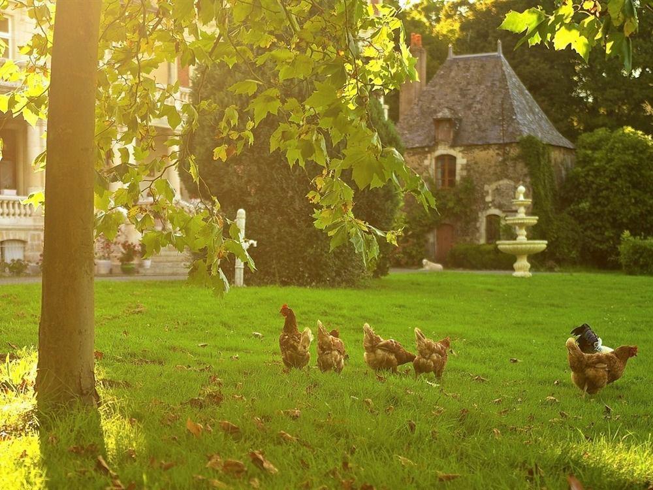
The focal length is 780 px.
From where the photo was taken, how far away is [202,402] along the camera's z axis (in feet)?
18.6

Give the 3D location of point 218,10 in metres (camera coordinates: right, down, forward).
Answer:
(-0.62, -1.34, 4.46)

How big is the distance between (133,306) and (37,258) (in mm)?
11388

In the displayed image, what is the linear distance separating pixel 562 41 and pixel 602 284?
54.8ft

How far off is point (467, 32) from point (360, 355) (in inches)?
1396

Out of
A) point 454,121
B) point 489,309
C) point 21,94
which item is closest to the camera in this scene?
point 21,94

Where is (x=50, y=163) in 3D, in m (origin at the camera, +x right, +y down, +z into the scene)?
(-1.75, -0.52, 4.95)

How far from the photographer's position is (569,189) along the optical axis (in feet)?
113

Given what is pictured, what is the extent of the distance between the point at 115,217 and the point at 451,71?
33.2m

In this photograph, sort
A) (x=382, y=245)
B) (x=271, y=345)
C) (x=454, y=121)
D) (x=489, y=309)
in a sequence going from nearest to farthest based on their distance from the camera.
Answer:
(x=271, y=345), (x=489, y=309), (x=382, y=245), (x=454, y=121)

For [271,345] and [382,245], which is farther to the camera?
[382,245]

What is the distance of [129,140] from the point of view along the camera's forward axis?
5961 millimetres

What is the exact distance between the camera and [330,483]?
13.5ft

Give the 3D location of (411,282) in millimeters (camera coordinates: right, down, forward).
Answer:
(2114, 931, 19391)

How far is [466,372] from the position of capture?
8.70m

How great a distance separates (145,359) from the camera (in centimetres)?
818

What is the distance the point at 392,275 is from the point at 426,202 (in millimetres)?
17633

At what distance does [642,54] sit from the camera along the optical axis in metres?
38.2

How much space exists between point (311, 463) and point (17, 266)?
17.0 metres

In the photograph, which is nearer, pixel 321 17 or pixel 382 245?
pixel 321 17

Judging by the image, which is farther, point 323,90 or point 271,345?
point 271,345

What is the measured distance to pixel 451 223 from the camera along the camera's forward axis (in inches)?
1373

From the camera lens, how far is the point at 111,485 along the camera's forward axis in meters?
4.00
